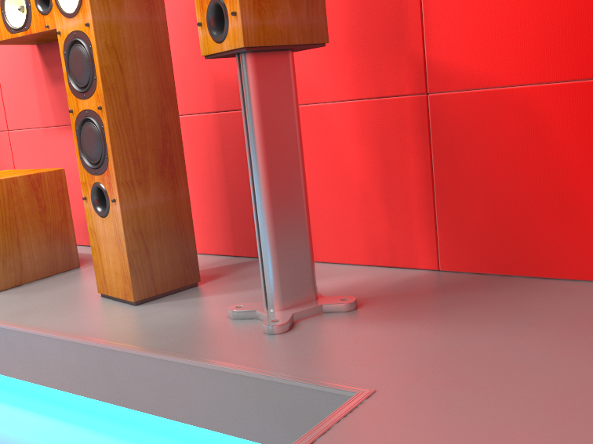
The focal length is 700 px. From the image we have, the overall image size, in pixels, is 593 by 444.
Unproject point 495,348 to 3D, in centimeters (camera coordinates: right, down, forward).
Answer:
(40, 25, 138)

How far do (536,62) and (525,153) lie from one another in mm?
229

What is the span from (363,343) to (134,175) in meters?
0.83

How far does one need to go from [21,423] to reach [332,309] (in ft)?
2.91

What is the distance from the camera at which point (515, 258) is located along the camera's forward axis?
6.02 ft

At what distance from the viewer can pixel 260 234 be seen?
166 cm

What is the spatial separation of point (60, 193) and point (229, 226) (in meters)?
0.60

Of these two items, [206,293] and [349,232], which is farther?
[349,232]

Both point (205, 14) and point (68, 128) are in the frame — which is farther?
point (68, 128)

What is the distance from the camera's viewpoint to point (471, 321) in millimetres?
1540

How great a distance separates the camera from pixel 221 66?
90.1 inches

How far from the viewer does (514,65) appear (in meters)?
1.73

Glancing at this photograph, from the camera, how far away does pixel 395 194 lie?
2.01 metres

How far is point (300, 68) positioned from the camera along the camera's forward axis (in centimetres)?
211

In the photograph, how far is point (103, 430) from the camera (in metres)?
1.77

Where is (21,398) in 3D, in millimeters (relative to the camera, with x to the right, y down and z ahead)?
(-790, 510, 2024)

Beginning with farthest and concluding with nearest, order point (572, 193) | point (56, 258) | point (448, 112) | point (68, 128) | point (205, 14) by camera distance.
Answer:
point (68, 128), point (56, 258), point (448, 112), point (572, 193), point (205, 14)

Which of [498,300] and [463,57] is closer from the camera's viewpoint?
[498,300]

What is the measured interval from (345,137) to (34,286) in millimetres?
1125

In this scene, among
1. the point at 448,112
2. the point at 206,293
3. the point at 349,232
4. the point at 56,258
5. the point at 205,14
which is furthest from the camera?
the point at 56,258

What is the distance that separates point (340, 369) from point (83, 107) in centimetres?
107

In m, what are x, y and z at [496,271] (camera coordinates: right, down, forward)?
(0.54, 0.13, 1.87)

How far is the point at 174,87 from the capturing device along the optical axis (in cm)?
199
